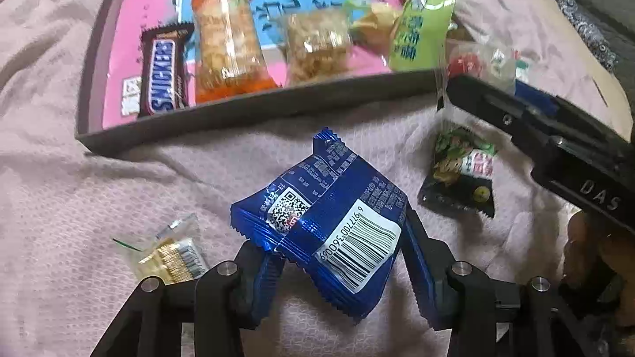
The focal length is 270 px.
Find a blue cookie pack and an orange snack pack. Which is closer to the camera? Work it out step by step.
Blue cookie pack: at (330, 213), depth ≈ 9.1 cm
Orange snack pack: at (232, 65), depth ≈ 13.9 cm
Comparison: 9.1 < 13.9
Answer: blue cookie pack
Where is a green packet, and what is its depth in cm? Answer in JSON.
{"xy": [423, 26], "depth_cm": 19.0}
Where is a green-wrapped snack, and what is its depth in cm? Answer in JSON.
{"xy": [459, 181], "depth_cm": 15.9}
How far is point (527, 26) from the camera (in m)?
0.36
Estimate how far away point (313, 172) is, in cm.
10.0
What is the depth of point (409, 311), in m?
0.13
